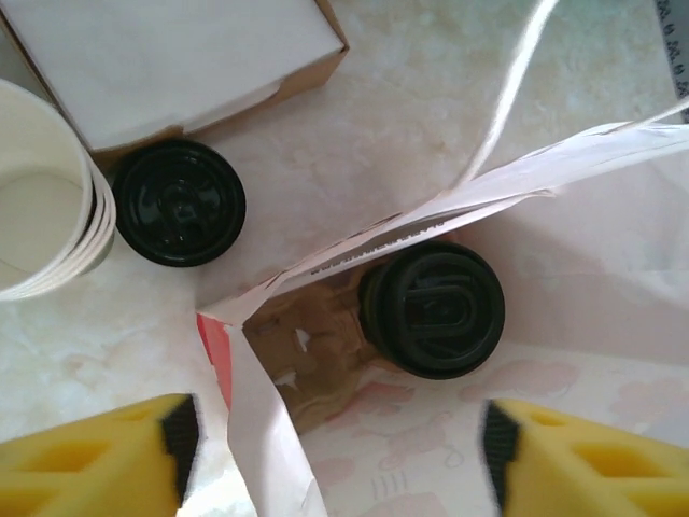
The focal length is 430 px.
Input: Which way do you tap the takeout coffee, right or left in this view, to close the gap between it and the stacked cups?
[A] right
[B] left
Output: B
Input: Trimming one side off the image so that the stacked cups stays in, which side goes, the right or left?
[A] right
[B] left
Output: A
